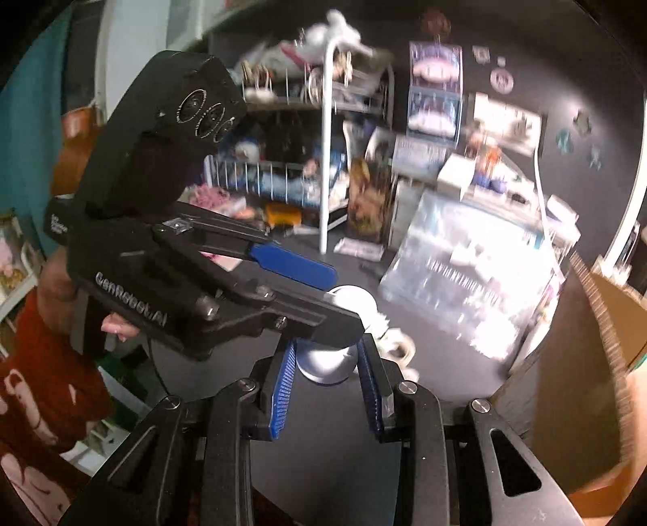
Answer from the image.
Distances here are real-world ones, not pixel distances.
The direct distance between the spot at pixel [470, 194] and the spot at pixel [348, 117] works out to 29.6 centimeters.
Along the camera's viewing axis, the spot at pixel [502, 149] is 36.3 centimeters out.
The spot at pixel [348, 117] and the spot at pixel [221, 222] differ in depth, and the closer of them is the spot at pixel [221, 222].
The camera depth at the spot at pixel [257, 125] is 42.9 centimeters.
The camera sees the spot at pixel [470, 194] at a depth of 30.4 centimeters.
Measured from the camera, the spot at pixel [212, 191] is 48.2 centimeters away.
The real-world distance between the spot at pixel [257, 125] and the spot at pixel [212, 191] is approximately 17.2 centimeters.
